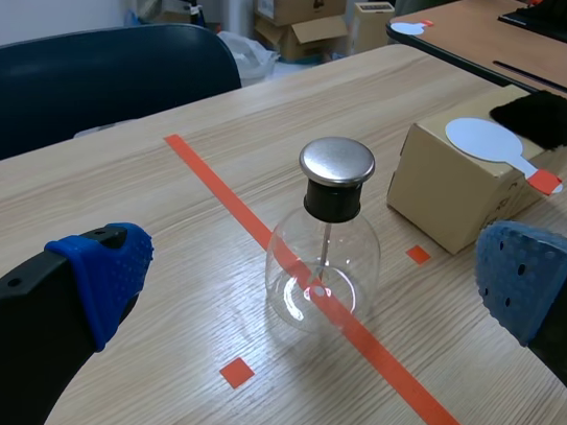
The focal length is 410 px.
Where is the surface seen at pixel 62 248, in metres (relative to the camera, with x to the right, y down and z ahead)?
(-0.045, 0.007, 0.083)

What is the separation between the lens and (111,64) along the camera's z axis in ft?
1.94

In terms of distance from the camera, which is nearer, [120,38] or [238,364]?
[238,364]

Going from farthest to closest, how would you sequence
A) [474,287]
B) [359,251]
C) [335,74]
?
[335,74] → [474,287] → [359,251]

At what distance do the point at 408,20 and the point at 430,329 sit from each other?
30.39 inches

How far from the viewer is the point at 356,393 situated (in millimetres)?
311

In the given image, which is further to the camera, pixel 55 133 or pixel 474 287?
pixel 55 133

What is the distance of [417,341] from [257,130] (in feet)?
1.12

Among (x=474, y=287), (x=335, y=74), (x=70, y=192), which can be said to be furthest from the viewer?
(x=335, y=74)

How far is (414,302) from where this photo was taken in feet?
1.23

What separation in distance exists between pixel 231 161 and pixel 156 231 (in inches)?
5.41

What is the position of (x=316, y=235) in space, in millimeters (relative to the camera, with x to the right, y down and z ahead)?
(24, 16, 293)

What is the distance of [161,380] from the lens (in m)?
0.31

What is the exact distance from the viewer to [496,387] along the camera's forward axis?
319mm

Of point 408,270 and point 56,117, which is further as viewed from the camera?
point 56,117

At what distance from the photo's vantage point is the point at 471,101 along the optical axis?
0.43 m

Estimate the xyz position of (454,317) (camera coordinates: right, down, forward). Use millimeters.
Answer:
(154, 95, 365)

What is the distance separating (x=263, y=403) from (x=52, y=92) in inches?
19.69

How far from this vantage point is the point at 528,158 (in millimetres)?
367

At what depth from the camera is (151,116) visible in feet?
1.85

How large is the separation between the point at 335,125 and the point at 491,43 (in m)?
0.49

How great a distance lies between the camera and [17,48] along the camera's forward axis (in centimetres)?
53.8

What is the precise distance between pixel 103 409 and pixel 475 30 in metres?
0.96
